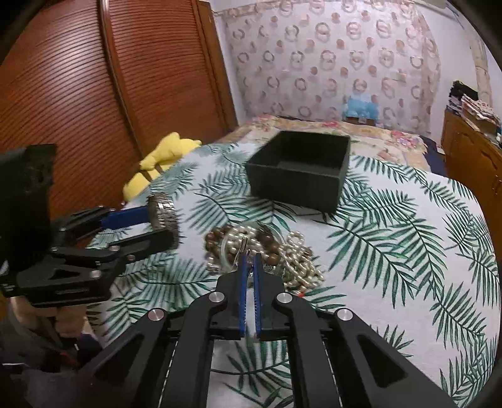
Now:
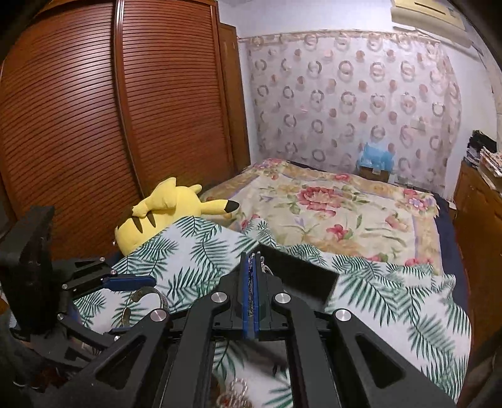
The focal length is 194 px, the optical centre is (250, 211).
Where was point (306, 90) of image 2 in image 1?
[285, 52]
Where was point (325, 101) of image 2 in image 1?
[305, 61]
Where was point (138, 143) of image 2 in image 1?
[134, 110]
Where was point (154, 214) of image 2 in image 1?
[162, 165]
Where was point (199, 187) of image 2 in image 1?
[199, 142]
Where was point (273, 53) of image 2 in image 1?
[249, 22]
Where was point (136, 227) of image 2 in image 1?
[145, 179]
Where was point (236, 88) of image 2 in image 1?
[217, 59]
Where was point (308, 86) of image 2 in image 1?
[287, 48]
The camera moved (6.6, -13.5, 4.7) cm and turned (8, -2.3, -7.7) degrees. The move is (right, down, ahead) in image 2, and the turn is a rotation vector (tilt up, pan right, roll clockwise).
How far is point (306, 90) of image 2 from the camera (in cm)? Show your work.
Match in image 1: (285, 52)
Lens distortion: too large to triangulate
Estimated depth ≈ 163.0 cm
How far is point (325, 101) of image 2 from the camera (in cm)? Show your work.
Match in image 1: (305, 61)
Lens distortion: too large to triangulate
Estimated depth ≈ 158.7 cm
